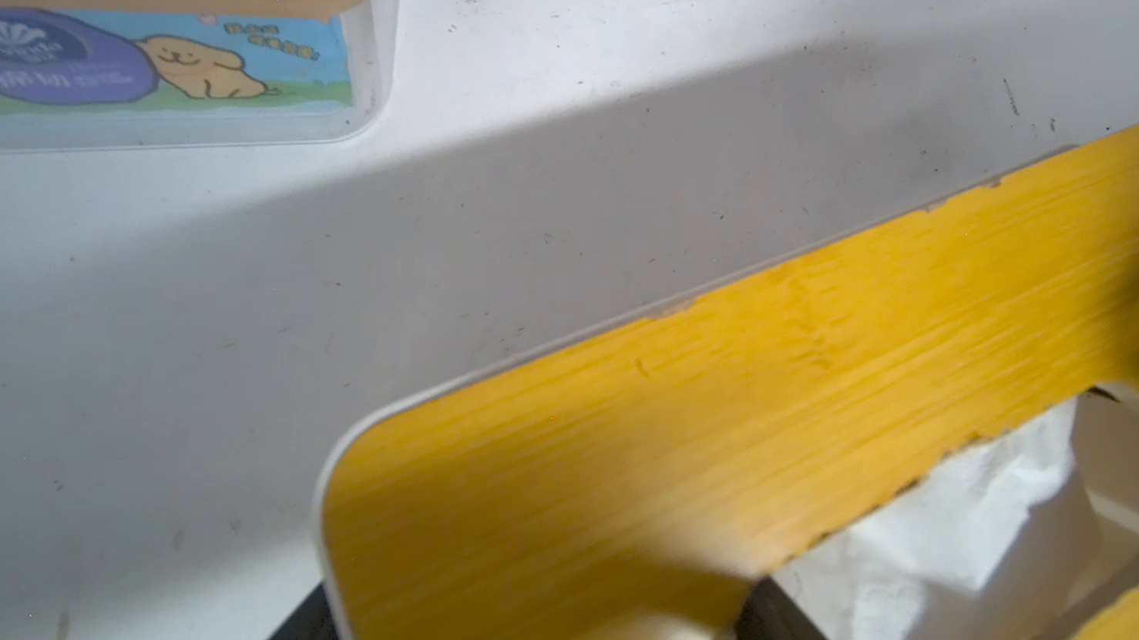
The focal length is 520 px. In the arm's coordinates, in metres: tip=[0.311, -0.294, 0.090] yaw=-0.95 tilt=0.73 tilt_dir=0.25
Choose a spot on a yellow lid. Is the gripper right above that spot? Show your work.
Yellow lid: at (742, 404)
Spot straight below the gripper: (552, 590)
Gap right in the picture: about 0.026 m
Gap up in the picture: about 0.032 m
Picture right, in the arm's axes = (cos(yaw), sin(yaw)) = (cos(-0.95), sin(-0.95)) = (0.582, -0.813)
Picture up, in the arm's axes = (-sin(yaw), cos(yaw)) = (0.813, 0.582)
Move = gap right * picture right + gap up * picture up = 0.026 * (0.582, -0.813) + 0.032 * (0.813, 0.582) = (0.041, -0.003) m
Target = tip + move = (0.311, -0.294) + (0.041, -0.003) = (0.352, -0.297) m
Length of the move = sqrt(0.041^2 + (-0.003)^2) = 0.041 m
Lined up (within 0.02 m)? 0.041 >= 0.02, so no
